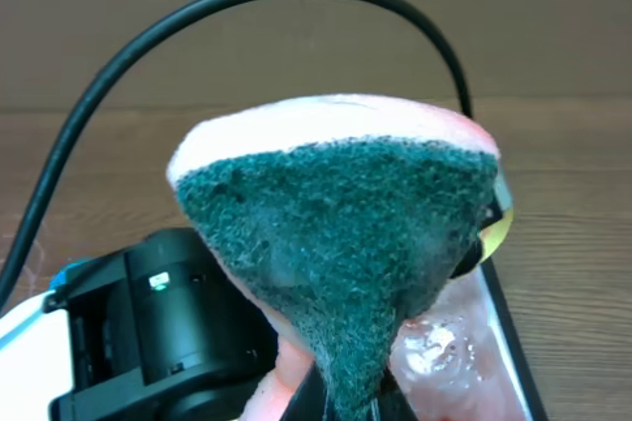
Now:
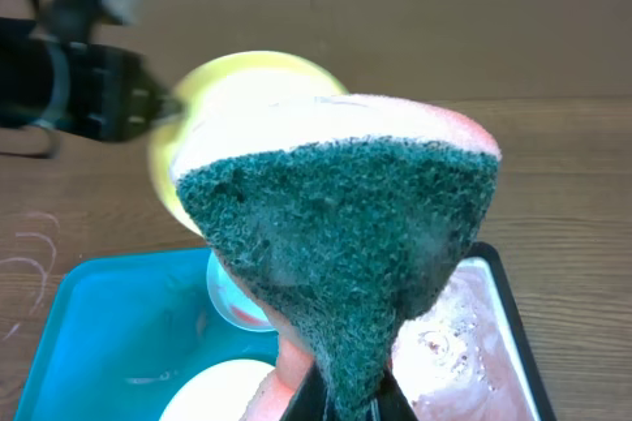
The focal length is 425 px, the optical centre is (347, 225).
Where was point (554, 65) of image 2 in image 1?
[543, 63]
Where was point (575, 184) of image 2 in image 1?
[564, 181]
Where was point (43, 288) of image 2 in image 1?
[32, 291]
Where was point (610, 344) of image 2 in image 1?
[599, 339]
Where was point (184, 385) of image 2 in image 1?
hidden
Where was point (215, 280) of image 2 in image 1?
hidden
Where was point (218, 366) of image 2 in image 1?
hidden
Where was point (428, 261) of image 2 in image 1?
on the gripper
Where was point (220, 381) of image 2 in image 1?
hidden
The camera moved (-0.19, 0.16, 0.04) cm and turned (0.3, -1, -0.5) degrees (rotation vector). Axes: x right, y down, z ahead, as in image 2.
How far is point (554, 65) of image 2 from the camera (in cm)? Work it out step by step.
Match in image 1: (543, 63)
Lens distortion: small
With the camera's turn undone = (543, 63) rotated by (-0.3, 1, 0.5) degrees = (553, 66)
Shift in x = 553 - 554 = -1 px, too small to triangulate
Depth by eye: about 69.4 cm
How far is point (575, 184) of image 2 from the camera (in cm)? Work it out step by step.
Match in image 1: (564, 181)
Lens distortion: small
With the camera's turn undone = (564, 181) rotated by (-0.3, 1, 0.5) degrees = (574, 185)
Shift in x = 574 - 575 = -1 px, too small to triangulate
Depth by eye: about 64.5 cm
